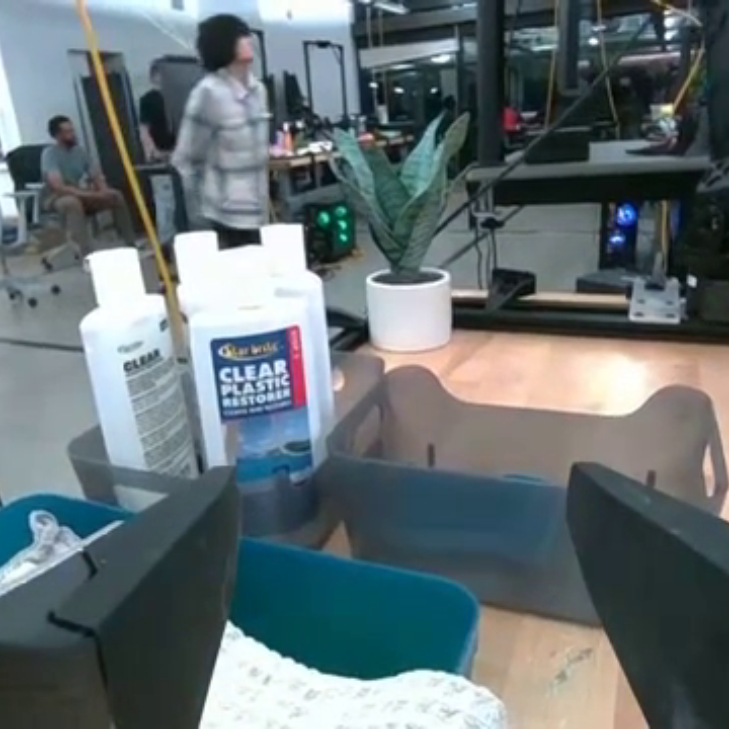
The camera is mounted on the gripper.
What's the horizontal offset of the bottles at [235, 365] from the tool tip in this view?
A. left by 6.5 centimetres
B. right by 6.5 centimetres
A. left by 6.5 centimetres
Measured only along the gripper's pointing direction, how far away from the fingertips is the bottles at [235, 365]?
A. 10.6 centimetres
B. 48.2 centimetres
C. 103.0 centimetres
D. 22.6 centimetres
D. 22.6 centimetres
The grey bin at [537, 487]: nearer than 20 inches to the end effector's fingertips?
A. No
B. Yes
B. Yes
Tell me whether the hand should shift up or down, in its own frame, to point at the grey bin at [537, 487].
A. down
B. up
A. down
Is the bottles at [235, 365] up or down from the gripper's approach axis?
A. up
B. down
B. down
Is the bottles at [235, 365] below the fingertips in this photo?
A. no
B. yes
A. no
